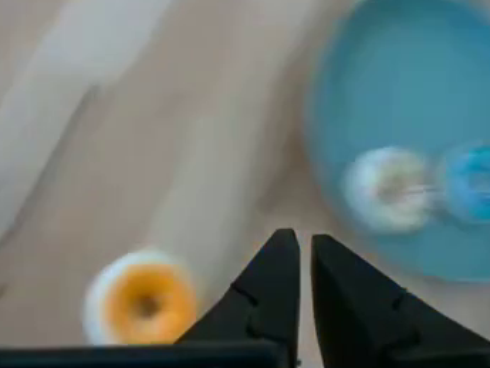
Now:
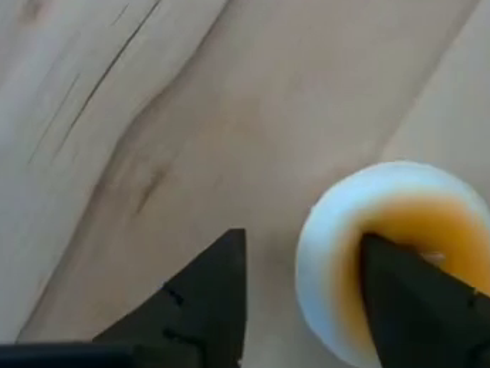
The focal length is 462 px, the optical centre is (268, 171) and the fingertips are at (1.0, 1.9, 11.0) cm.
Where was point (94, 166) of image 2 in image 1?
out of view
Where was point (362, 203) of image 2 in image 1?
[119, 272]
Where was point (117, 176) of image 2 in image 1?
out of view
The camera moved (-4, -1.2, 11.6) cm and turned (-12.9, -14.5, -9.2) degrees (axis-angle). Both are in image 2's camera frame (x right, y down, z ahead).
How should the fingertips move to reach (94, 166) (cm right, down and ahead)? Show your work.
Same point in image 1: out of view, so can't triangulate
Depth ≈ 11.1 cm
Right of the camera = (x − centre x) × depth / focal length = (94 − 268) × 11.1 / 462 = -4.2 cm
Down from the camera = (y − centre y) × depth / focal length = (166 − 171) × 11.1 / 462 = -0.1 cm
From the fingertips = (right, down, depth) − fingertips = (-4.2, -0.1, 11.1) − (1.0, 1.9, 11.0) = (-5.2, -2.0, 0.1) cm
Would the fingertips close on that exact spot? no
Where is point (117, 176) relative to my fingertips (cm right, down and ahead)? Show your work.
Same point in image 1: out of view, so can't triangulate
Depth ≈ 11.1 cm
Right of the camera = (x − centre x) × depth / focal length = (117 − 268) × 11.1 / 462 = -3.6 cm
Down from the camera = (y − centre y) × depth / focal length = (176 − 171) × 11.1 / 462 = 0.1 cm
From the fingertips = (right, down, depth) − fingertips = (-3.6, 0.1, 11.1) − (1.0, 1.9, 11.0) = (-4.6, -1.8, 0.1) cm
Would the fingertips close on that exact spot? maybe
